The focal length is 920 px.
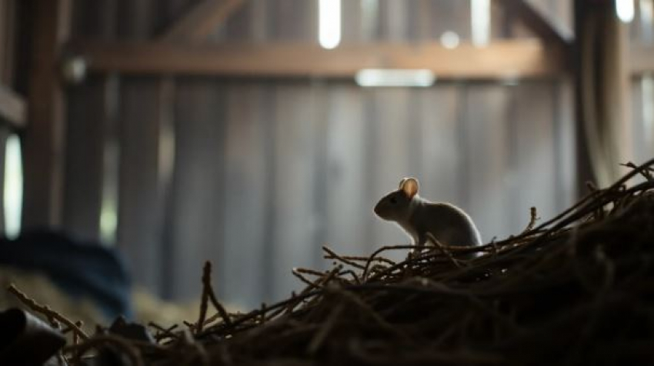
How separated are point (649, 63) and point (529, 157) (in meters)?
0.63

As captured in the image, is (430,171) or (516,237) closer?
(516,237)

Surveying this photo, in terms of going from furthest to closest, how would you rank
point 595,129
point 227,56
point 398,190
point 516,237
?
1. point 227,56
2. point 595,129
3. point 398,190
4. point 516,237

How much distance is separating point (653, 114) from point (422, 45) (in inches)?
41.3

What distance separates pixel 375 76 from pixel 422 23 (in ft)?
1.06

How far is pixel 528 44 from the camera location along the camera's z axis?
3.95 meters

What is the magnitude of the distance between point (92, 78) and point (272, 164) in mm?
901

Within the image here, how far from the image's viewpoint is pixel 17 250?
11.5ft

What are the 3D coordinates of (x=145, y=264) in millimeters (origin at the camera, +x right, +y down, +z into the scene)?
(-819, 369, 4141)

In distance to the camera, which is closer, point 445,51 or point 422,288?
point 422,288

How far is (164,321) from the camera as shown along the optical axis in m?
3.65

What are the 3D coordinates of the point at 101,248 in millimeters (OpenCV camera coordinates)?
(-888, 260, 3631)

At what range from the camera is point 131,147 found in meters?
4.14

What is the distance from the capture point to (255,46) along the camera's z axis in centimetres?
400

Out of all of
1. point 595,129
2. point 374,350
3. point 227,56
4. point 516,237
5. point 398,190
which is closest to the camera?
point 374,350

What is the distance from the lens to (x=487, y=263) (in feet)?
2.85

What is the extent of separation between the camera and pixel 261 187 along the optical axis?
4.12 meters

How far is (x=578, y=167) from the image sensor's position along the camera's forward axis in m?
3.45

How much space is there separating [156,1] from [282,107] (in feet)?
2.50

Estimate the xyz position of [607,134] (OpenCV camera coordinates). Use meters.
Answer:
(1.03, -0.18, 3.37)

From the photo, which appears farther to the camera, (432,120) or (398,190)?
(432,120)

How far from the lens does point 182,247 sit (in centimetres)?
411

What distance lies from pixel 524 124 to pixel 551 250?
3.36 meters
